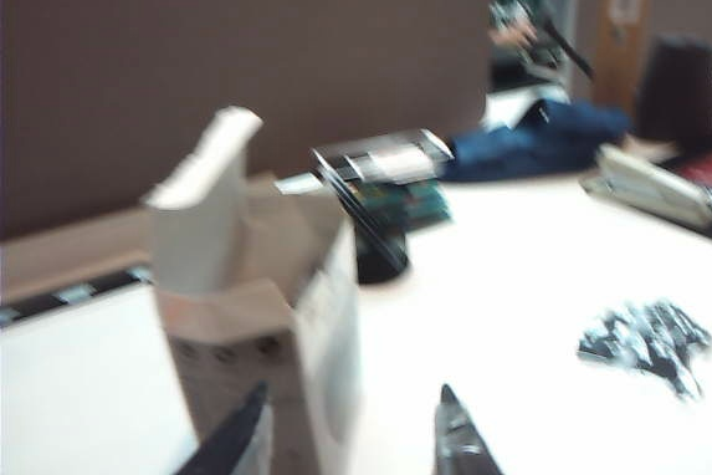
**Question:** How far are the gripper fingertips from the mask box seen at (x=267, y=313)?
A) 47.3 centimeters B) 21.9 centimeters
**Answer:** B

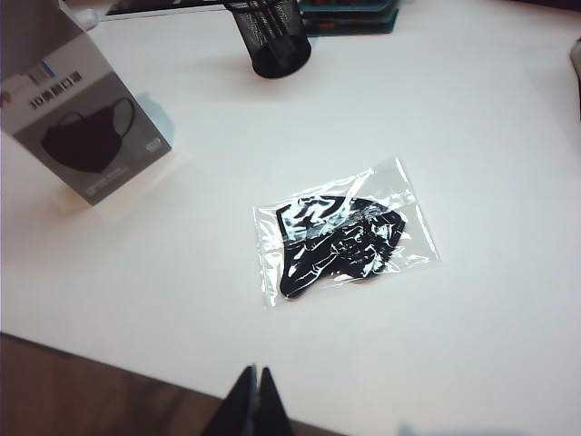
**Question:** How far are the gripper fingertips from the mask seen at (x=340, y=240)?
A) 14.9 centimeters B) 7.4 centimeters C) 30.1 centimeters D) 60.7 centimeters
**Answer:** C

